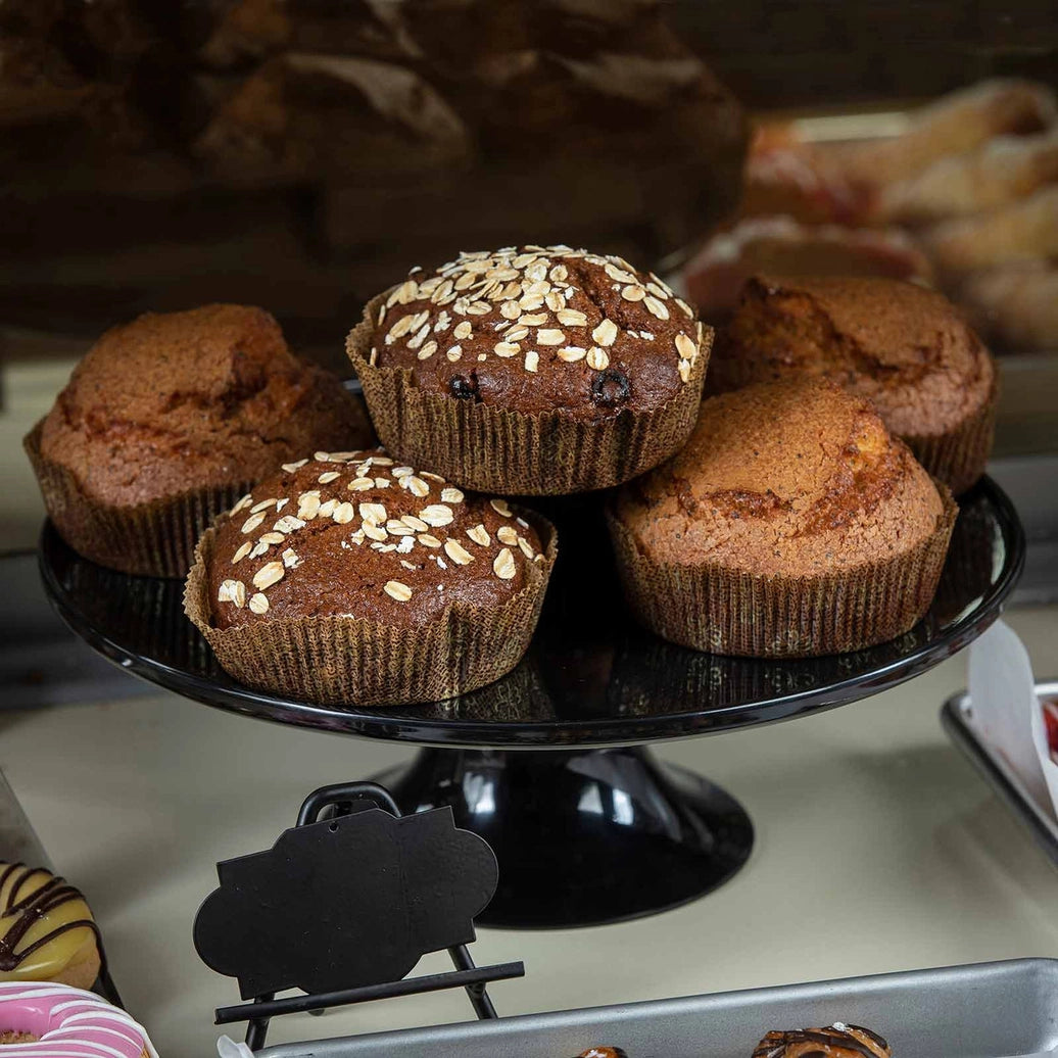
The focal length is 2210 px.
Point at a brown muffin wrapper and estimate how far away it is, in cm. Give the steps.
Location: (375, 644)
Edge pixels: (215, 654), (530, 635)
Span in the image = √((530 − 215)² + (654 − 635)²) = 316 px
True span ≈ 8.8 cm
Depth = focal length × true span / span in the image = 2210 × 8.8 / 316 = 61.5 cm
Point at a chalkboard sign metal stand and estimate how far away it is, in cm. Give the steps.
Location: (368, 994)
Edge pixels: (352, 784), (372, 1000)
Span in the image = √((372 − 352)² + (1000 − 784)²) = 217 px
True span ≈ 5.9 cm
Depth = focal length × true span / span in the image = 2210 × 5.9 / 217 = 60.1 cm
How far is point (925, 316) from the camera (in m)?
0.734
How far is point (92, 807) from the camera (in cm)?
77.4
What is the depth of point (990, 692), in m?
0.747
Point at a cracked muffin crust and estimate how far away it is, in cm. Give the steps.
Location: (178, 432)
Edge pixels: (45, 505), (304, 362)
Span in the image = √((304 − 45)² + (505 − 362)²) = 296 px
True span ≈ 9.4 cm
Depth = focal length × true span / span in the image = 2210 × 9.4 / 296 = 70.2 cm
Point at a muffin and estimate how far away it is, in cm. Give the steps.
Location: (369, 582)
Edge pixels: (187, 582), (546, 582)
Span in the image = 546 − 187 = 359 px
True span ≈ 10.1 cm
Depth = focal length × true span / span in the image = 2210 × 10.1 / 359 = 62.2 cm
